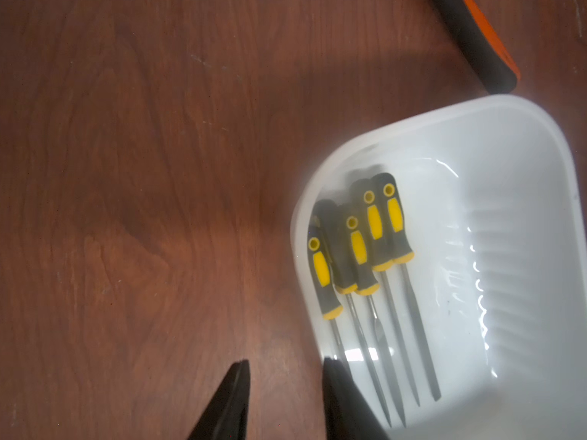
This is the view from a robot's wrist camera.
(1) distance from camera to the spot at (537, 119)?
Solution: 0.157 meters.
(2) Which one is farther, camera-wise: the spot at (480, 334) or the spot at (203, 263)?
Solution: The spot at (480, 334).
(3) From the camera, how far is the spot at (88, 234)?
Solution: 0.155 meters.
(4) Estimate how far the spot at (480, 334) lies from the spot at (537, 119) in the physical scene.
Solution: 0.160 meters.
